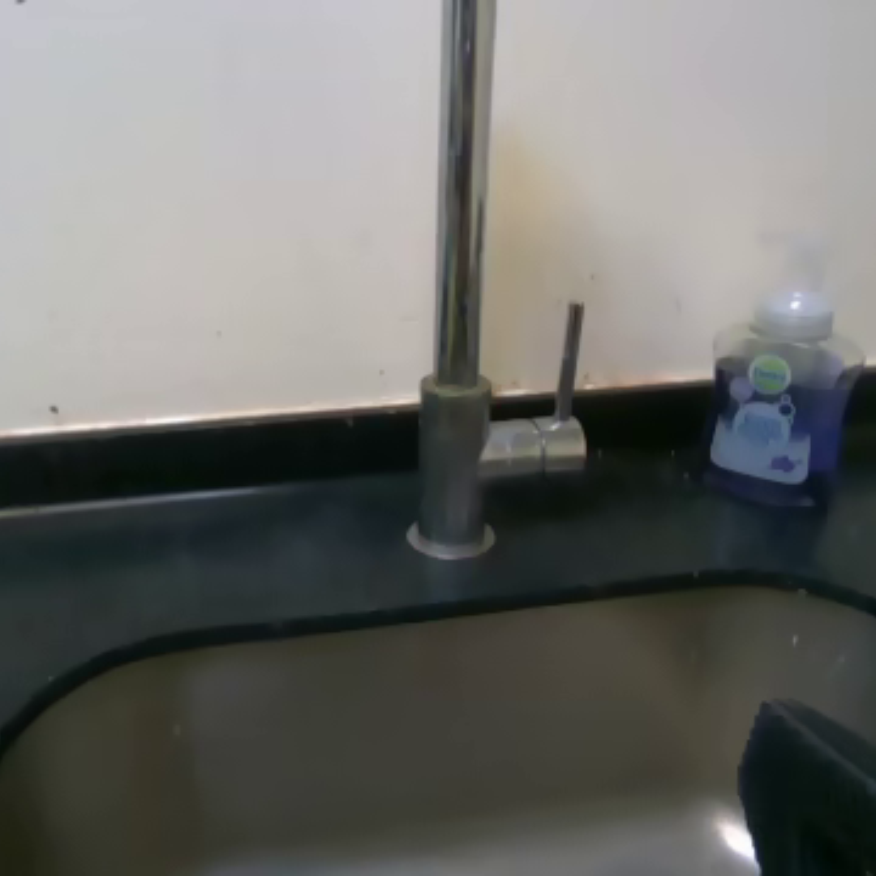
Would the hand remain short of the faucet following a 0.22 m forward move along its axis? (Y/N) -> Y
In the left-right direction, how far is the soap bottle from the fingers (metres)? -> right: 0.240 m
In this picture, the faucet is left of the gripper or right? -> right
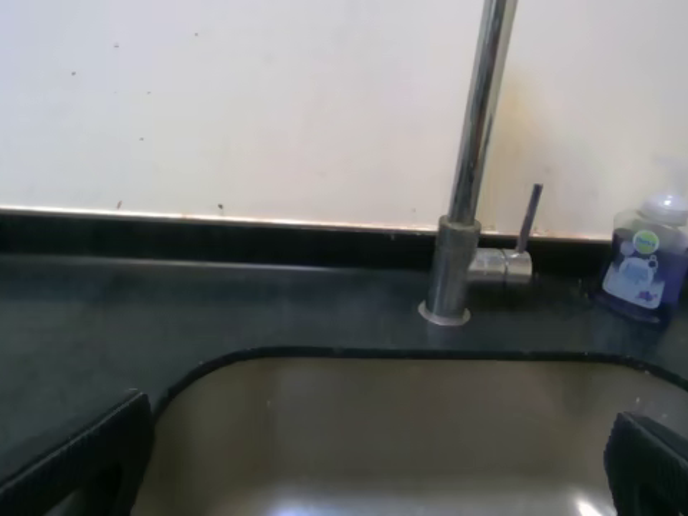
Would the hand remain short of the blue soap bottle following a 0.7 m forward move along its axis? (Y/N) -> N
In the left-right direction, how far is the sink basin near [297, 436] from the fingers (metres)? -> left: 0.065 m
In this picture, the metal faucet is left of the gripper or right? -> right
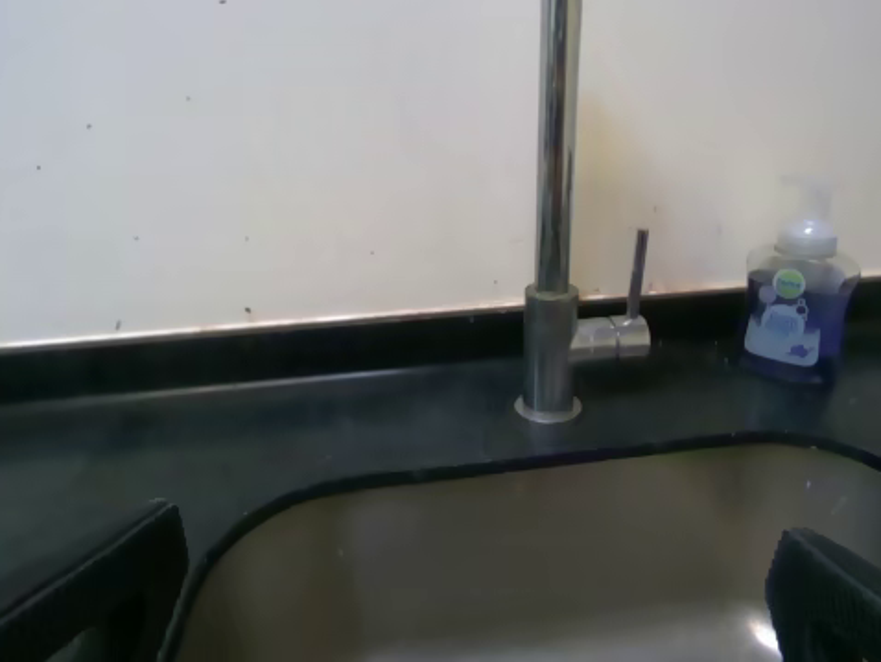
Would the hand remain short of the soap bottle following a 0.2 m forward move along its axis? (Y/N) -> Y
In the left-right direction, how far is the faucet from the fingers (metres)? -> right: 0.055 m
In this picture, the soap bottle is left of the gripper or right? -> right
